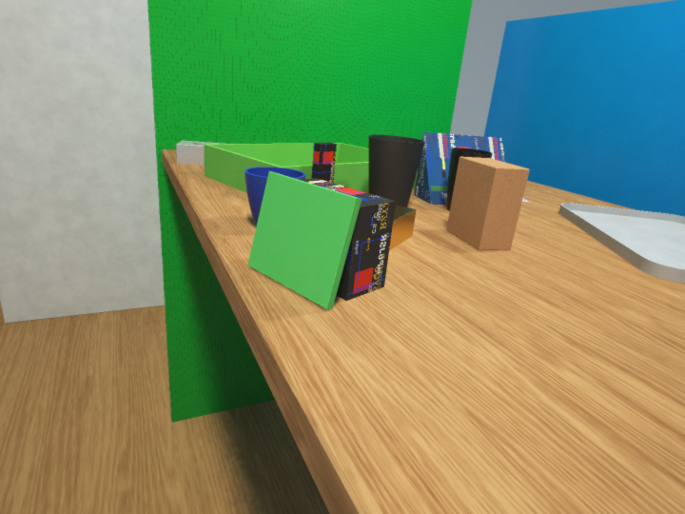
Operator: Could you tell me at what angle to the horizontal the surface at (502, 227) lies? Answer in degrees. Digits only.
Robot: 90
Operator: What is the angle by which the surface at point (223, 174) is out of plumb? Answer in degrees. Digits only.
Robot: 0
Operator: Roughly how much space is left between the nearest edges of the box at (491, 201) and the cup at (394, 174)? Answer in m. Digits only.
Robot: 0.072
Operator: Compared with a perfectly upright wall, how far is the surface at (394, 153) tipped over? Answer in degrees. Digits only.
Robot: 7
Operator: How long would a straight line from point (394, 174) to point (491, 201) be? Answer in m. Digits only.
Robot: 0.150
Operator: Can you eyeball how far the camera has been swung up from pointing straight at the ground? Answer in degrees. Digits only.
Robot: 70
